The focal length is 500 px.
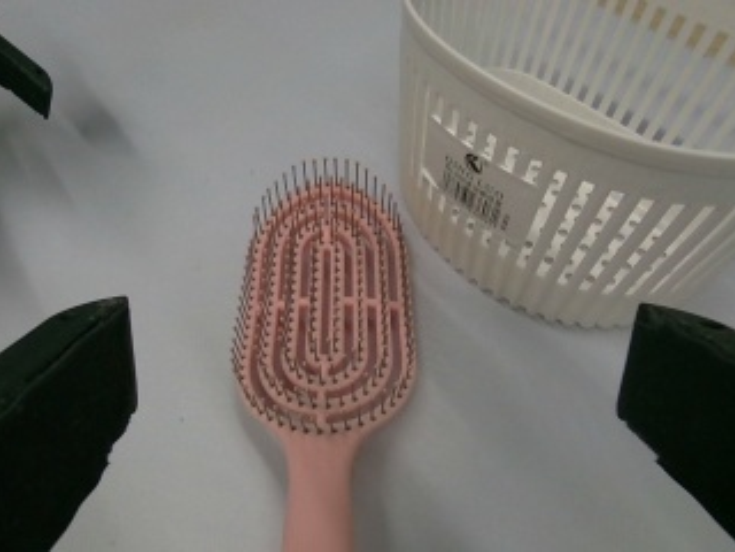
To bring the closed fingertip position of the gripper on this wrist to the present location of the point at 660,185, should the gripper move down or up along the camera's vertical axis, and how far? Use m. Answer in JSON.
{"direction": "up", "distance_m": 0.031}

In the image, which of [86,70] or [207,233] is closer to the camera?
[207,233]

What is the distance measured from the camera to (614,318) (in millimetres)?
205

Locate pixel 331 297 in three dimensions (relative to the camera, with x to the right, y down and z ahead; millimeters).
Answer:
(-15, 9, 207)

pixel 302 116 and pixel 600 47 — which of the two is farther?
pixel 302 116

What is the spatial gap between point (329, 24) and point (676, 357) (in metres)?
0.337

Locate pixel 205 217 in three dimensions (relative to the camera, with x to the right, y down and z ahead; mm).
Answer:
(-83, -30, 250)

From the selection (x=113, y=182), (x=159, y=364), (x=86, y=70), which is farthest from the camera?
(x=86, y=70)

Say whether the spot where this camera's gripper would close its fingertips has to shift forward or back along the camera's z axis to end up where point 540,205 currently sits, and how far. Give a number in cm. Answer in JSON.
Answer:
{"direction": "forward", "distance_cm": 5.4}

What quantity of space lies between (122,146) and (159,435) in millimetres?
179

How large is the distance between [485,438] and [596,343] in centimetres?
6.3

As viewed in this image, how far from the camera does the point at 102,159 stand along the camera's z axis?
27.5 cm

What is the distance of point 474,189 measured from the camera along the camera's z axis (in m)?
0.180

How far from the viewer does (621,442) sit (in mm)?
190

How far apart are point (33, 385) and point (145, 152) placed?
25.1cm

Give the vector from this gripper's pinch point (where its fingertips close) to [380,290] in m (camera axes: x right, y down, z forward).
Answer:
(0.006, 0.000, 0.100)

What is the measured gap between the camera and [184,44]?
34.0 cm

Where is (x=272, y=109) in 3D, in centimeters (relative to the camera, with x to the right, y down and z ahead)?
(-5.8, -10.1, 29.9)

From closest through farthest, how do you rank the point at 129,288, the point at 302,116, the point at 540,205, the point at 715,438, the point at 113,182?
the point at 715,438
the point at 540,205
the point at 129,288
the point at 113,182
the point at 302,116

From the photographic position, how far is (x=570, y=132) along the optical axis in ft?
0.457

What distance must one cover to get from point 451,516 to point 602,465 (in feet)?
0.191

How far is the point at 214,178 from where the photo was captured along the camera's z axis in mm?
266

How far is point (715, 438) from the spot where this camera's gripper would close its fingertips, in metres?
0.065

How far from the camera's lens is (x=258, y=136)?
0.285 meters

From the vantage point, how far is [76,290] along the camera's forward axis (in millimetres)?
225

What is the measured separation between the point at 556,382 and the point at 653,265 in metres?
0.057
